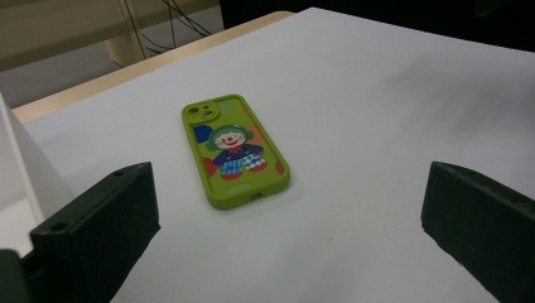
Q1. What's the green phone case's width?
1: 7.8 cm
2: 3.6 cm
A1. 1

Q2. the depth at the green phone case?
1: 39.8 cm
2: 25.5 cm
A2. 2

